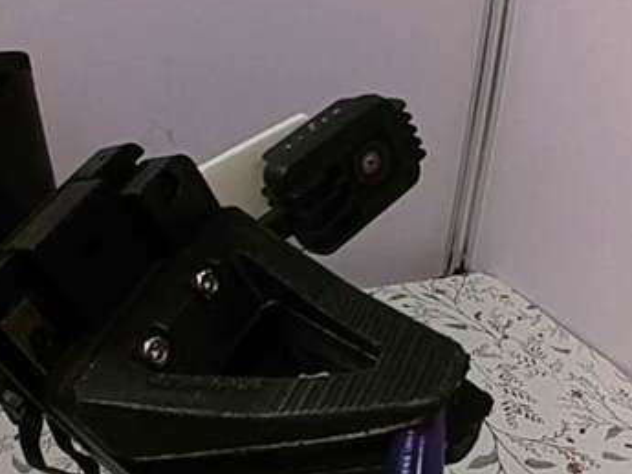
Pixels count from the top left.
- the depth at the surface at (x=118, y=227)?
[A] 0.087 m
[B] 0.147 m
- [B]
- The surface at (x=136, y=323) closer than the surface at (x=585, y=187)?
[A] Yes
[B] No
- [A]
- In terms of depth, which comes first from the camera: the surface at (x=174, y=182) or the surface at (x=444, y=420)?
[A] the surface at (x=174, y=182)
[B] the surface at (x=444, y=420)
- [B]
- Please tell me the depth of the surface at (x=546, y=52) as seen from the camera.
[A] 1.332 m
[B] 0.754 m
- [B]
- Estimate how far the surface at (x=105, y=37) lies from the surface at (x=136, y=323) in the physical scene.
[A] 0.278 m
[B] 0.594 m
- [B]
